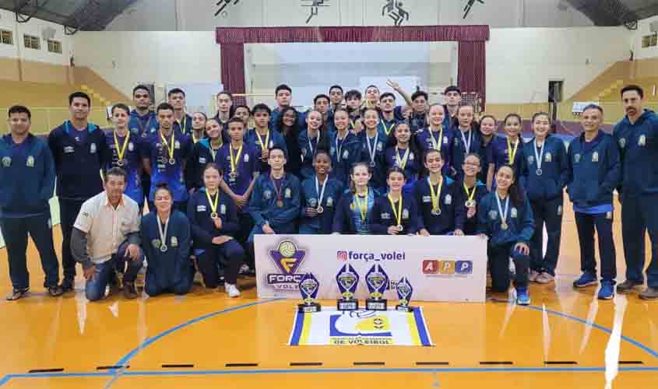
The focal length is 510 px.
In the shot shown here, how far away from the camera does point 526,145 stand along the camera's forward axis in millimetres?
5094

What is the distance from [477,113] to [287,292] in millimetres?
15973

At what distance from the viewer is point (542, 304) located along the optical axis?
4.54m

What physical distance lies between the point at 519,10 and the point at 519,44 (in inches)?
60.4

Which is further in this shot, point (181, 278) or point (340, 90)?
point (340, 90)

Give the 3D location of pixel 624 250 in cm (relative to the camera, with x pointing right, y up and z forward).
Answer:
(277, -52, 482)

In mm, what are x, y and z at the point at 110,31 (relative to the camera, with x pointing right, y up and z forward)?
(-9443, 7040, 22203)

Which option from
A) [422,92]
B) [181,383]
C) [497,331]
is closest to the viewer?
[181,383]

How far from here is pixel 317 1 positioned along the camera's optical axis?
21.5 m

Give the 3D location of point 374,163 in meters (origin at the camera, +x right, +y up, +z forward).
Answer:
(0.48, 0.33, 5.51)

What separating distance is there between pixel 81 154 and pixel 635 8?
23.1 meters

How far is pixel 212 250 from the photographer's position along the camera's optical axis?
16.3 ft

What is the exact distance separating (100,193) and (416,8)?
19.3 m

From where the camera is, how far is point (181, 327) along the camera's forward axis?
13.5ft

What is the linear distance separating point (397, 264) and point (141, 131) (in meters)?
3.12

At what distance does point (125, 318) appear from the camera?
14.2 ft

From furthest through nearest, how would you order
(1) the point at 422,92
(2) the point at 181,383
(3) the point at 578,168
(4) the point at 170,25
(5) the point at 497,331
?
(4) the point at 170,25
(1) the point at 422,92
(3) the point at 578,168
(5) the point at 497,331
(2) the point at 181,383

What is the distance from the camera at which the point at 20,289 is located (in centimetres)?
480

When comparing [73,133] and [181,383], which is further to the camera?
[73,133]

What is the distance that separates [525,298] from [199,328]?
2.80m

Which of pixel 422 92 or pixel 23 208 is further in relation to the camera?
pixel 422 92

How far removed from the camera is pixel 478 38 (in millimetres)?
20938

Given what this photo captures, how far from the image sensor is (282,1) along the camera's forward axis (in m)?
21.7
